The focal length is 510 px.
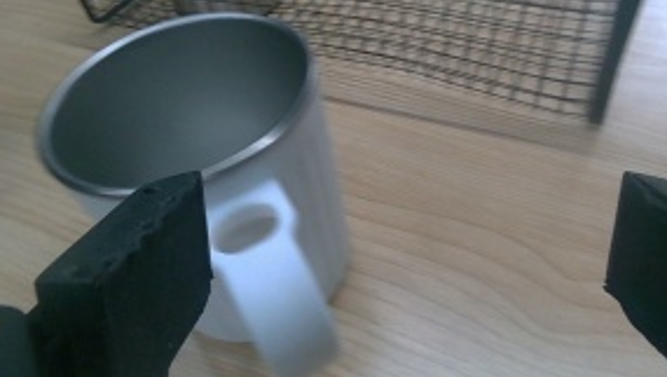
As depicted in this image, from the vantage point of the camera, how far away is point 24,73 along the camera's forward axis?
1.247ft

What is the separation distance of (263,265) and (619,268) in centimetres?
8.0

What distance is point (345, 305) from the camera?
0.704 ft

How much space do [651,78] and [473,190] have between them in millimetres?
129

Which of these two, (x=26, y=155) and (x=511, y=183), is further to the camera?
(x=26, y=155)

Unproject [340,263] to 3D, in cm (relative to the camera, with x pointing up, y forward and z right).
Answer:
(-3.0, 20.5, 0.3)

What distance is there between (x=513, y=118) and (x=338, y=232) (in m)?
0.132

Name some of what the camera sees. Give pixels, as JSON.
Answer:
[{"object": "mug", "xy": [209, 144]}]

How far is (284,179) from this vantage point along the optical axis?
0.148 meters

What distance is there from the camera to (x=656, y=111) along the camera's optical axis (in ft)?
0.834

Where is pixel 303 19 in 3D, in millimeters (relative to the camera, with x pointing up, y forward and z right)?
(122, 366, -21)

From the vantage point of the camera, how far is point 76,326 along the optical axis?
0.063 m

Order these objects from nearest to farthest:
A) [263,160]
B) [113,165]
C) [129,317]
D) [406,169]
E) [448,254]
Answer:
1. [129,317]
2. [263,160]
3. [113,165]
4. [448,254]
5. [406,169]

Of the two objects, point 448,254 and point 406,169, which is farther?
point 406,169

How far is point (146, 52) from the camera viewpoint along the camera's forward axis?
0.189 meters

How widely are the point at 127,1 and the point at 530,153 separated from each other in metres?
0.342

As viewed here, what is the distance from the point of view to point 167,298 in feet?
0.252

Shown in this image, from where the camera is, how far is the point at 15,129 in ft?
1.102
